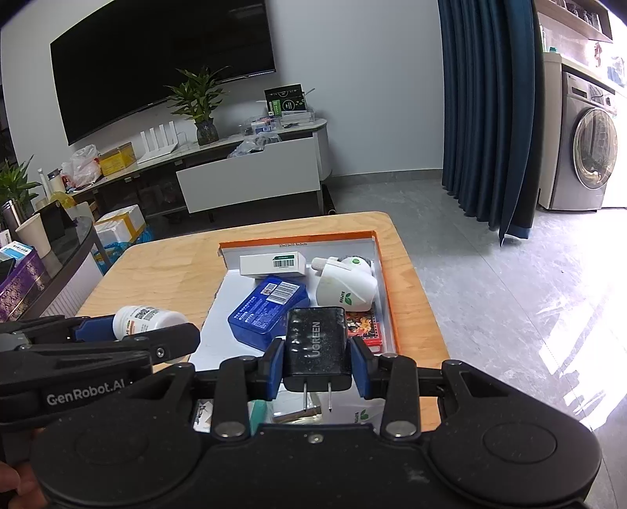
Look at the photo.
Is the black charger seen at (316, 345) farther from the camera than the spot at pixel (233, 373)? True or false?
True
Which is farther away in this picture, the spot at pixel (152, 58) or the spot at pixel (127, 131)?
spot at pixel (127, 131)
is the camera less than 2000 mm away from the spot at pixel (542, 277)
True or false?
True
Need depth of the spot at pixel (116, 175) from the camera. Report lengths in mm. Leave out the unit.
1203
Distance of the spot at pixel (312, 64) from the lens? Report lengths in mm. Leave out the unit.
1214
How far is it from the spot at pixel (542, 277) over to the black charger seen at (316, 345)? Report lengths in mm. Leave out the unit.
1109
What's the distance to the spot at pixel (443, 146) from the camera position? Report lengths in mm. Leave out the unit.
1496
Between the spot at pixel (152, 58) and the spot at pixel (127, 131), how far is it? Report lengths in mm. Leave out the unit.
470
